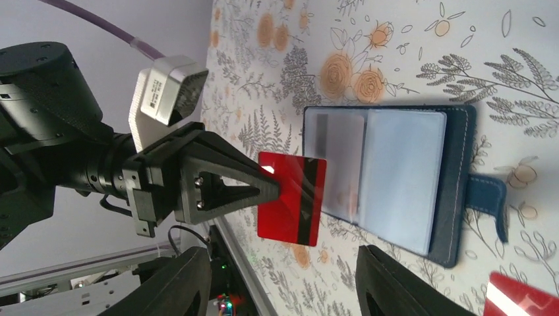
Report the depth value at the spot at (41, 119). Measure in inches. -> 7.9
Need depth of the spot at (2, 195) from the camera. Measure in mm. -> 208
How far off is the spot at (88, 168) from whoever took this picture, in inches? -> 9.1
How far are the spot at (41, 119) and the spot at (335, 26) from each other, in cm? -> 24.4
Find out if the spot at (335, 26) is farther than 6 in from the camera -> yes
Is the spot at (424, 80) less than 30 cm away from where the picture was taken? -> yes
